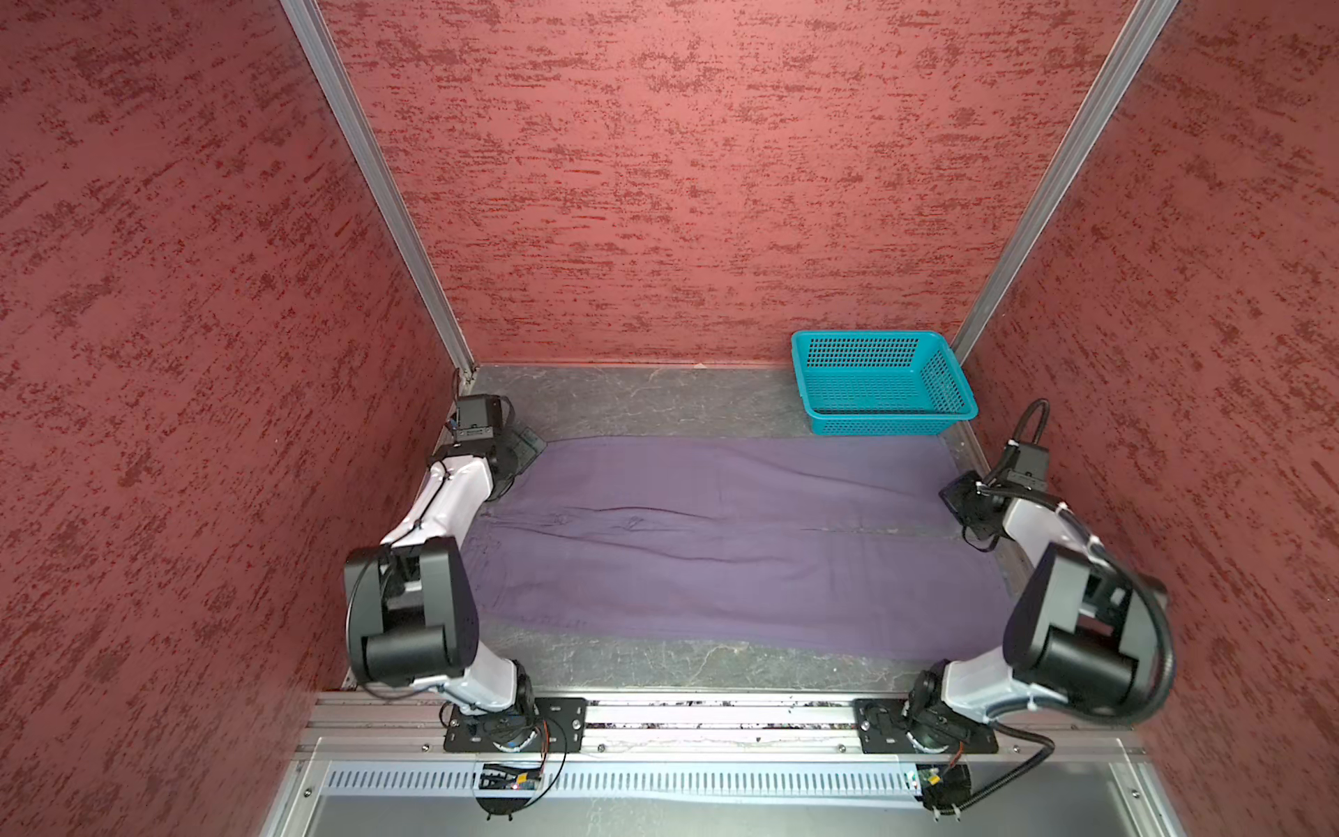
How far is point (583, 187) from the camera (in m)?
0.918
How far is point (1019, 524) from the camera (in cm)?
62.4
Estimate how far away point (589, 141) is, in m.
0.855
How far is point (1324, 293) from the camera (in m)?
0.538
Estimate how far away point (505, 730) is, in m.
0.696
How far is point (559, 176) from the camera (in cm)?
90.2
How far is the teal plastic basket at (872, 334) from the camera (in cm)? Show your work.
Actual size ≈ 37.1 cm
Edges: (792, 333), (952, 334)
Apparent size = √((952 - 792)² + (334 - 333)²) = 160 px
Focal length ≈ 500 px
Distance = focal length · actual size / apparent size = 500 · 37.1 / 160 = 115.9 cm
